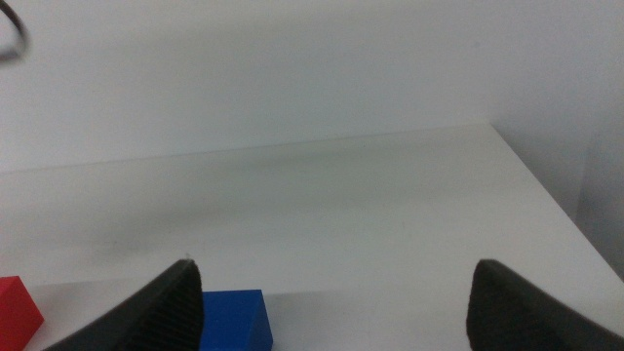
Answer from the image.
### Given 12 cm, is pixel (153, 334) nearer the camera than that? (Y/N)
Y

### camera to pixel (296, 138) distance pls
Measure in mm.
650 mm or so.

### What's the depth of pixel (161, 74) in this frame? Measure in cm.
Somewhere near 61.3 cm.

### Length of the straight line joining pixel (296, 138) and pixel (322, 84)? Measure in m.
0.090 m

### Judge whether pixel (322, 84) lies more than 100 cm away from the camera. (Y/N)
N

